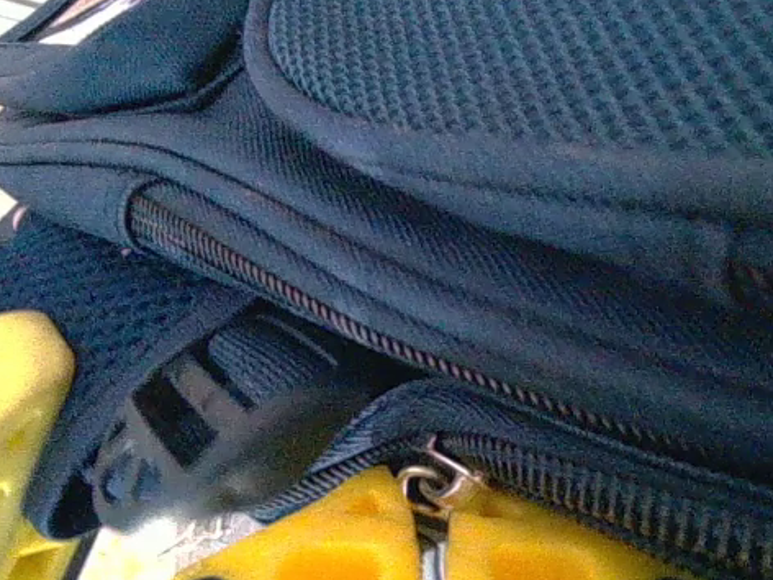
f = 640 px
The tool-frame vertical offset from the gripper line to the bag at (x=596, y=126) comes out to 5.8 centimeters up.
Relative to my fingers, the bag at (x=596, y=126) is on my right.
